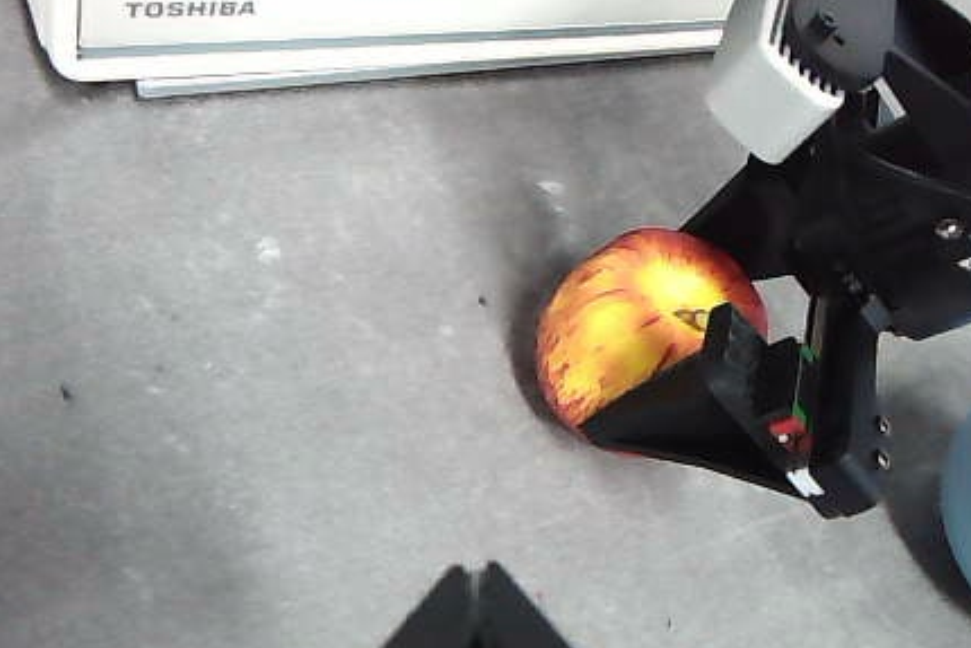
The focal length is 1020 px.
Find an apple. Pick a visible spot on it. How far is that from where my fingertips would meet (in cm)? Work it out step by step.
Where the fingertips would meet: at (486, 590), depth: about 12.3 cm
Apple: at (624, 319), depth: about 32.5 cm
Forward = object depth - fingertip depth = 32.5 - 12.3 = 20.2 cm
Right of the fingertips: about 4.5 cm
Down from the fingertips: about -3.8 cm
Distance = sqrt(forward^2 + right^2 + down^2) = sqrt(20.2^2 + 4.5^2 + (-3.8)^2) = 21.0 cm
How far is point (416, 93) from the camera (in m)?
0.43
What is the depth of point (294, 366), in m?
0.35
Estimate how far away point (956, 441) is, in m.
0.40
